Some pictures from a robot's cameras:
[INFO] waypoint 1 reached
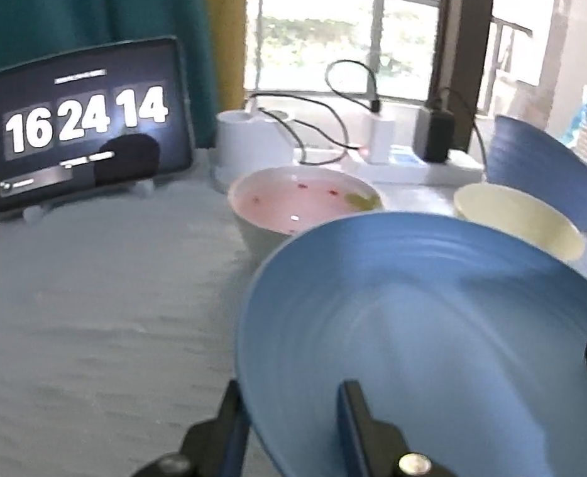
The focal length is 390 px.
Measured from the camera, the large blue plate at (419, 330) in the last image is 16.1 cm away.
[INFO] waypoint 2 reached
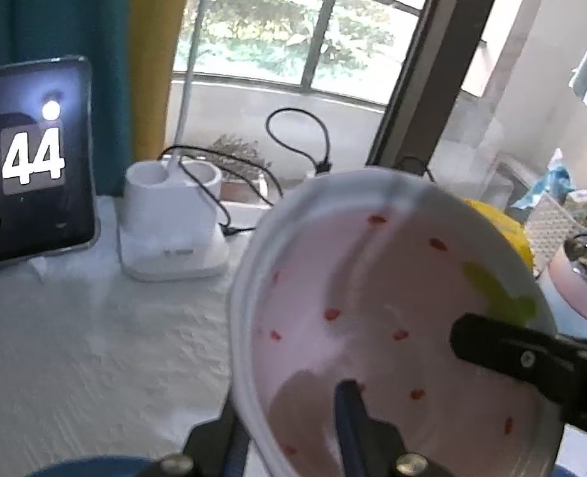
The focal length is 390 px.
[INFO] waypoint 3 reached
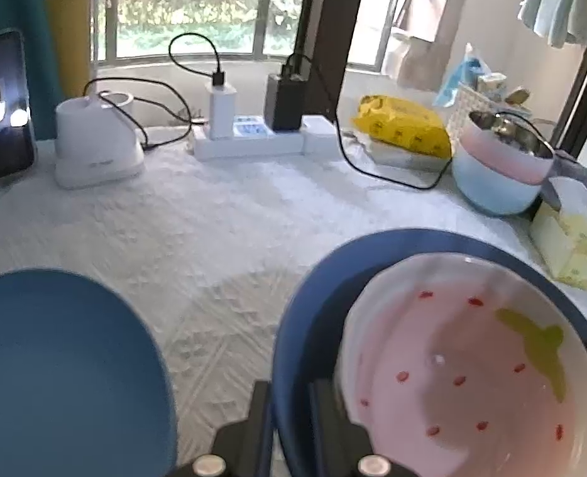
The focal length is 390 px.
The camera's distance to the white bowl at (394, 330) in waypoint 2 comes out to 15.1 cm.
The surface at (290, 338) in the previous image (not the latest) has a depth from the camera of 13.6 cm.
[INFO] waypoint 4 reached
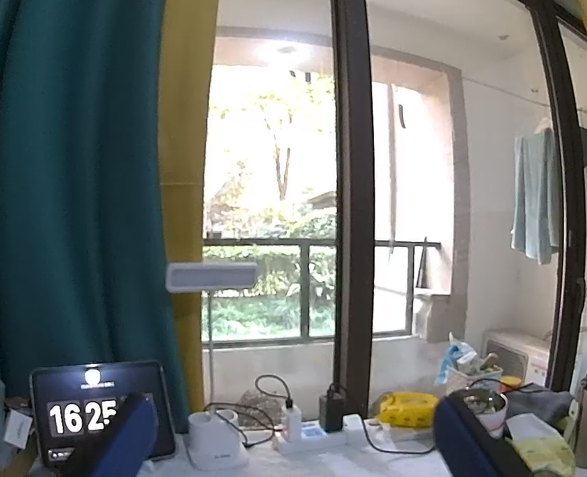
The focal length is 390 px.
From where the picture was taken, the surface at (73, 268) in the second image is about 30.7 cm away.
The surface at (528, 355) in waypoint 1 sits 14.9 cm from the camera.
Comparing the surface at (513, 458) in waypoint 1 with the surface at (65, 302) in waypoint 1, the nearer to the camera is the surface at (513, 458) in waypoint 1.
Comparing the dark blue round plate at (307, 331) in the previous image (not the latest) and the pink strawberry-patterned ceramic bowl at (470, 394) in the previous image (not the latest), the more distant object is the pink strawberry-patterned ceramic bowl.
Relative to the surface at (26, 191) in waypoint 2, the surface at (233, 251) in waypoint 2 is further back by 10.6 cm.
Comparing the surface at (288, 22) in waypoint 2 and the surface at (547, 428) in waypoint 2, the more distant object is the surface at (288, 22) in waypoint 2.
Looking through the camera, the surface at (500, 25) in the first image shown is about 181.6 cm away.
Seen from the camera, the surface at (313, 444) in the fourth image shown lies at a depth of 63.3 cm.
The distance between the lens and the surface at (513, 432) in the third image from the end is 10.6 cm.
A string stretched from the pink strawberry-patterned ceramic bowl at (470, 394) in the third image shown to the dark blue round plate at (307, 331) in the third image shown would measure 9.4 cm.
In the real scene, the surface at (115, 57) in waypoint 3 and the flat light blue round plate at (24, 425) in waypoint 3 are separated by 193.4 cm, point to point.
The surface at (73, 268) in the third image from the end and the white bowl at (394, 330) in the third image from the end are 28.6 cm apart.
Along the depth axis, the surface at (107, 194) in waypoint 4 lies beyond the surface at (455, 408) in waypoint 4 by 50.7 cm.
